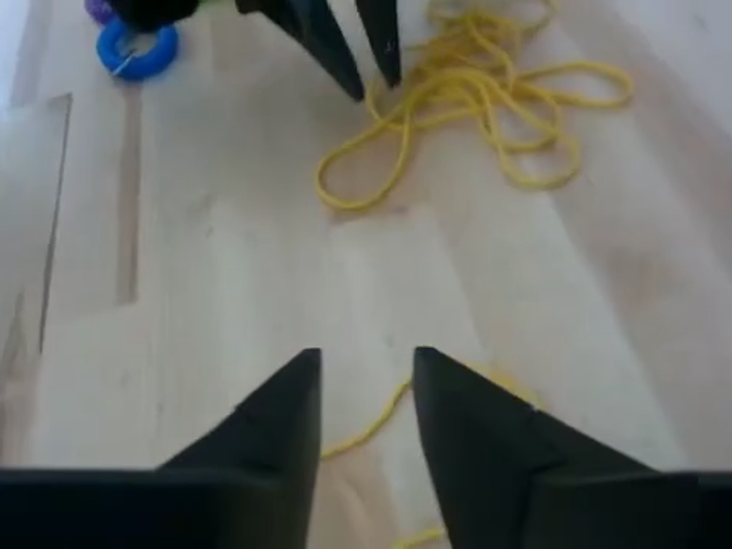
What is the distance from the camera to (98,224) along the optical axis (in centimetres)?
22.8

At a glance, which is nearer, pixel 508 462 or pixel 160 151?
pixel 508 462

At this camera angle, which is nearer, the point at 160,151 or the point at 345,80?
the point at 345,80

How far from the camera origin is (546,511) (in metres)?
0.057

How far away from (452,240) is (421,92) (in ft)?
0.275

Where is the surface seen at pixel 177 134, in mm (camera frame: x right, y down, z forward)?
(-98, -73, 250)

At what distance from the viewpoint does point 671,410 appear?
15.1cm

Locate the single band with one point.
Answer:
(378, 424)

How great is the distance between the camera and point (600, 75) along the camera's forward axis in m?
0.216

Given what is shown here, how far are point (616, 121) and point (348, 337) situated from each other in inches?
5.40

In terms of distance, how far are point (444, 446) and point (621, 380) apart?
0.094m

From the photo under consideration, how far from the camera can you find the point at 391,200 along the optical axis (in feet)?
0.650

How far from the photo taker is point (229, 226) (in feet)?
0.703

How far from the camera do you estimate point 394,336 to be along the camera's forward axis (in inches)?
6.71

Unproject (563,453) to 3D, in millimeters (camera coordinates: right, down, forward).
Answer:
(25, 23, 64)

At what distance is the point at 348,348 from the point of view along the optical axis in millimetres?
170

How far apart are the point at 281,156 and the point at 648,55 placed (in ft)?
0.536

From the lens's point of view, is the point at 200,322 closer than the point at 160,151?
Yes
